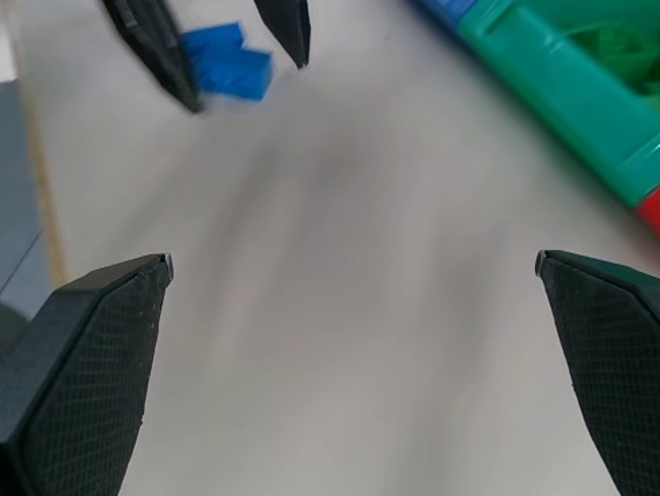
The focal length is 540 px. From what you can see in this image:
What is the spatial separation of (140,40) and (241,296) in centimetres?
9.4

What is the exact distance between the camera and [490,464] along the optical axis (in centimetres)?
15.9

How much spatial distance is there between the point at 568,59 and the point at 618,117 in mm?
33

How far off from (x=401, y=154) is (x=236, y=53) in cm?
8.7

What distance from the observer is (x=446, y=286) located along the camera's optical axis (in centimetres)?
19.8

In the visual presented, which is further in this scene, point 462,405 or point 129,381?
point 462,405

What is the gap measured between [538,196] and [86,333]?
20.2 cm

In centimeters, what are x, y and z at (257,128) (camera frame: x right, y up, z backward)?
(-3.3, 5.5, -24.3)

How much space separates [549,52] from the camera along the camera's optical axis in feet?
0.715

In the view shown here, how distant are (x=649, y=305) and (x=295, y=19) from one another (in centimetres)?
19.3

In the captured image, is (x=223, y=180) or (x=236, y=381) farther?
(x=223, y=180)

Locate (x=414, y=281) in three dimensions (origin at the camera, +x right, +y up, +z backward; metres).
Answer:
(0.031, -0.012, -0.198)

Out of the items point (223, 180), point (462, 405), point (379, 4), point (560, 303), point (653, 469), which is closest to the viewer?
point (653, 469)

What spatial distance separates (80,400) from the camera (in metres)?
0.066

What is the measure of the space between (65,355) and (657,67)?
0.948 ft

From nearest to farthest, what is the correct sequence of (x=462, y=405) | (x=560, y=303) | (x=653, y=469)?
(x=653, y=469), (x=560, y=303), (x=462, y=405)

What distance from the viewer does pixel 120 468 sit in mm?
79

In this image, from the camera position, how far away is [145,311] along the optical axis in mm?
90

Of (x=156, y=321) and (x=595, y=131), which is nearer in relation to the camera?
(x=156, y=321)

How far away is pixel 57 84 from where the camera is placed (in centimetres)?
24.5

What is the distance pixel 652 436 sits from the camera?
70 mm

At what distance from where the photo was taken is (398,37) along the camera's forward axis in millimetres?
294

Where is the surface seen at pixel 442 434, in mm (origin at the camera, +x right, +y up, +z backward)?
(34, -56, -164)
